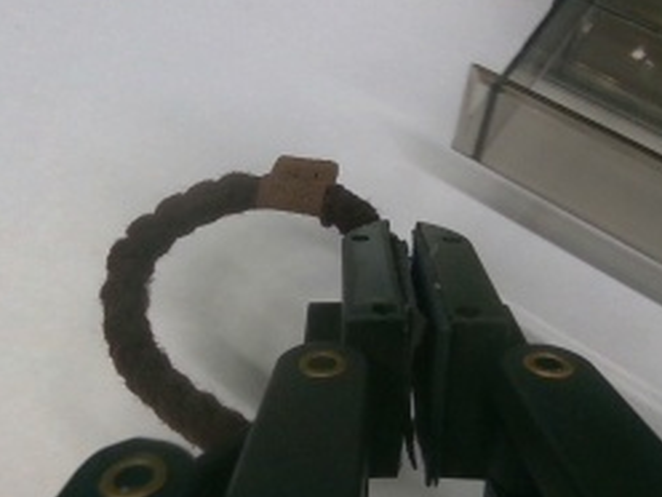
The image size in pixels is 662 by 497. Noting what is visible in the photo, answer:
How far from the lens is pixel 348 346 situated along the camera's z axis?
0.076 m

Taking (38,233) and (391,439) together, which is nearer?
(391,439)

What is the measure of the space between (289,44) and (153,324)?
112mm

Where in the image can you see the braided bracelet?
(166, 297)

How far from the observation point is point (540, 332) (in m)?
0.156

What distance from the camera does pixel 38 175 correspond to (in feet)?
0.603

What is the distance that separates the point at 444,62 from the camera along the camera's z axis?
204 millimetres

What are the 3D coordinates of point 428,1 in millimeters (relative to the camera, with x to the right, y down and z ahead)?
(37, -94, 220)

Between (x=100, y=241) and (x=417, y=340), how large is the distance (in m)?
0.119

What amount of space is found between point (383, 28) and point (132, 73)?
91 mm

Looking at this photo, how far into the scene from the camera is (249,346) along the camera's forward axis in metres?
0.156

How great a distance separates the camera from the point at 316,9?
0.218m

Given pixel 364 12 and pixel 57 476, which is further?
pixel 364 12

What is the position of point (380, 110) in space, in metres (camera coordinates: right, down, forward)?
(0.017, -0.046, 0.194)

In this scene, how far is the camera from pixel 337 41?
0.689 feet

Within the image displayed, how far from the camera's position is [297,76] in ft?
0.662

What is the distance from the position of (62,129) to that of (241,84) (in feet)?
0.199

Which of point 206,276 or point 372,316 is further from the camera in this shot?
point 206,276
